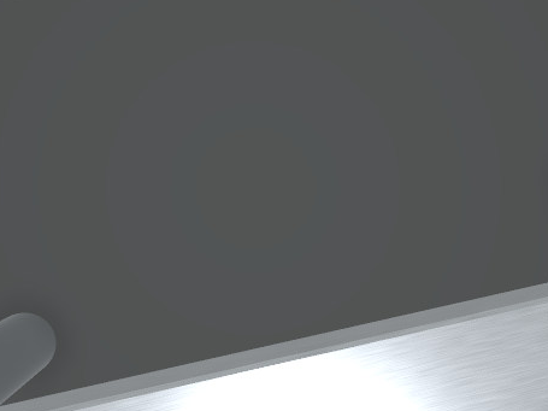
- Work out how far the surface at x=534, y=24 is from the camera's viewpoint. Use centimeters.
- 96.2 cm
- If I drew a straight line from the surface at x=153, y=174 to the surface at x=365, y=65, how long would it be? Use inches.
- 14.0 in
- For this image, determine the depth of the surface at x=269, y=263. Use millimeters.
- 961 mm
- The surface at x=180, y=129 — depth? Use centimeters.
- 95.1 cm
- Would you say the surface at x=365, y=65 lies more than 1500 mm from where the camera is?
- No
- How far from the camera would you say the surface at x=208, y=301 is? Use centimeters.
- 96.0 cm
